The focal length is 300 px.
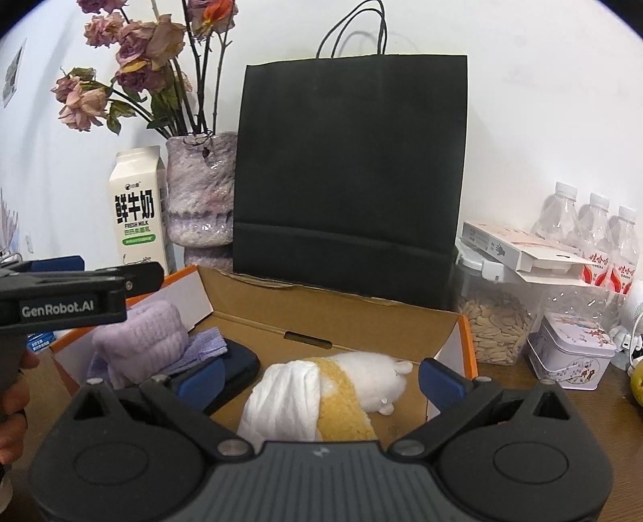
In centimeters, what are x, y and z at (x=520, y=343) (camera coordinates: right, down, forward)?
(22.7, 6.2, 28.5)

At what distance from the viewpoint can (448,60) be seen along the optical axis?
0.192 m

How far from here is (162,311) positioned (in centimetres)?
24.0

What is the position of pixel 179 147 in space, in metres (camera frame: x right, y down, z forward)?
(-0.175, -0.174, 0.305)

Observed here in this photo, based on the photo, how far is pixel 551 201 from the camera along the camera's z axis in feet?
0.991

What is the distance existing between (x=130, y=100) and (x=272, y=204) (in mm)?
291

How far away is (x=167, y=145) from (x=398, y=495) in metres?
0.413

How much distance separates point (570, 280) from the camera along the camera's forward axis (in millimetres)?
218

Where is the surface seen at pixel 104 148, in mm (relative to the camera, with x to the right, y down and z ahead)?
(-517, -334, 507)

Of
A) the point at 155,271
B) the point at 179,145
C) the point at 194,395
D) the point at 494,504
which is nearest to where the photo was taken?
the point at 494,504

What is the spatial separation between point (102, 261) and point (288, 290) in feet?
2.135

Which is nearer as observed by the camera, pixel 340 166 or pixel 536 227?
pixel 340 166

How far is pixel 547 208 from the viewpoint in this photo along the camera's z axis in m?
0.298

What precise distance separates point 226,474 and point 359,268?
0.274 metres

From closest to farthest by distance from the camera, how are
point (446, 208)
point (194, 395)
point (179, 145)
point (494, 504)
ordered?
point (494, 504) < point (194, 395) < point (446, 208) < point (179, 145)

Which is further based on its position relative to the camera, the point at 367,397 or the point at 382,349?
the point at 382,349

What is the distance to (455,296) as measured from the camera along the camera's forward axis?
293mm

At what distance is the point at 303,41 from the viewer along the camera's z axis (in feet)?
1.044

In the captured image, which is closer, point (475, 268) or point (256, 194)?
point (475, 268)

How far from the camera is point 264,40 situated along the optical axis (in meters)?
0.331

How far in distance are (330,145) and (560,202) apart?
29.5cm

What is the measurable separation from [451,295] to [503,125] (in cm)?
23.8

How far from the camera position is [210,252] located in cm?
37.6
